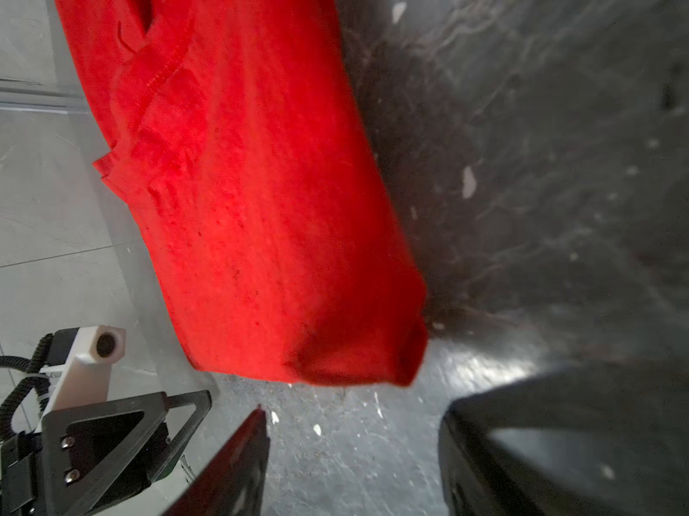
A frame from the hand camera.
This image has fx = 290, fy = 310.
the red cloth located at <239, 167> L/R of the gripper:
left
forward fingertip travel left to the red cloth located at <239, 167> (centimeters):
5.3
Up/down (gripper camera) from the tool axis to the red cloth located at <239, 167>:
up
